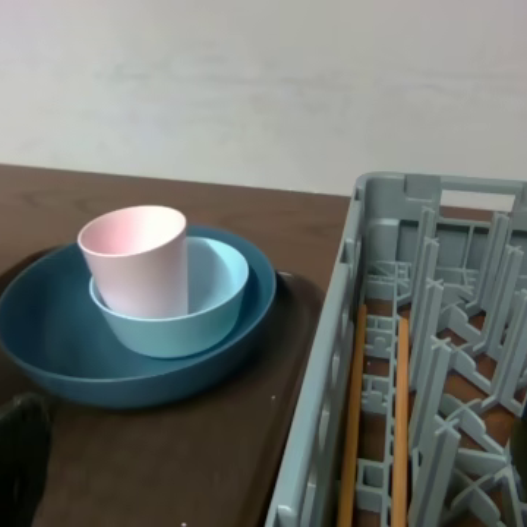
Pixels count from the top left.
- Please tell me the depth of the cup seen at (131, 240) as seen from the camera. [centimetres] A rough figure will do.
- 36 centimeters
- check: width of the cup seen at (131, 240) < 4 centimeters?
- No
